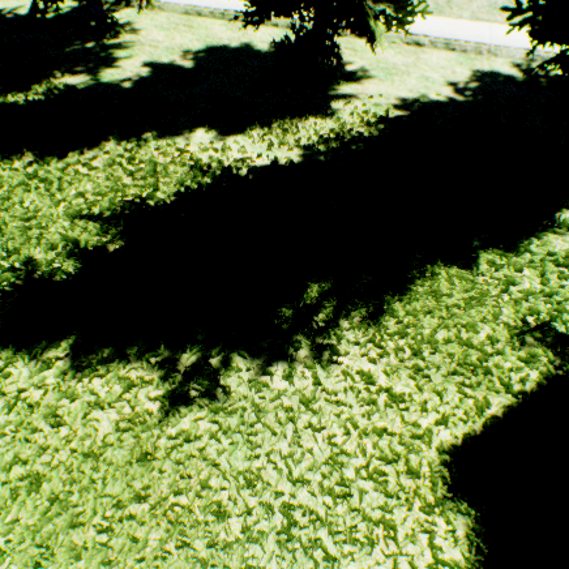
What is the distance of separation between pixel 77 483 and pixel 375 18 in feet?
27.5

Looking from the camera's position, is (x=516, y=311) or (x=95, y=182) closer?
(x=516, y=311)

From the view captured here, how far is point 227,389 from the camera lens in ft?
11.7

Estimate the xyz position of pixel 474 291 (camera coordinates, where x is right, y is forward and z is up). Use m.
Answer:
(2.00, 4.47, -0.08)

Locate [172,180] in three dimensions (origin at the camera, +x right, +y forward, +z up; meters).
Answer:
(-1.57, 5.81, 1.45)

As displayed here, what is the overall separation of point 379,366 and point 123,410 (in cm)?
224

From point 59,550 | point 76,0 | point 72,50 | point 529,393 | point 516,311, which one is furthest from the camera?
point 76,0

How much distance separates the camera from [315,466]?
123 inches

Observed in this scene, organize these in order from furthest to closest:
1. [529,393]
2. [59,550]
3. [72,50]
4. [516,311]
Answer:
1. [72,50]
2. [516,311]
3. [529,393]
4. [59,550]

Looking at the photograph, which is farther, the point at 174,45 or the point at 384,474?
the point at 174,45

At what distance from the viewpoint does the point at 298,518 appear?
294 centimetres

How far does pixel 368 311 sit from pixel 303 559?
220 cm

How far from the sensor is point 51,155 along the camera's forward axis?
5.99 metres

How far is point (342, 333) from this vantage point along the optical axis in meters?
4.06

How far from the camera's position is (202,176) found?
5.86 m

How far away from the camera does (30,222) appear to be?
4.92m

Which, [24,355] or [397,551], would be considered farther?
[24,355]

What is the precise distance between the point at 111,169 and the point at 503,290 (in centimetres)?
520

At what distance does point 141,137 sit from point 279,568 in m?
6.08

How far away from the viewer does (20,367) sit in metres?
3.67

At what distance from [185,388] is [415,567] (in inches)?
83.5

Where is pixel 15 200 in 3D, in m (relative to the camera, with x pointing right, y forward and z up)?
(-3.40, 5.18, 1.06)

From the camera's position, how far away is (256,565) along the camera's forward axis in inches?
106
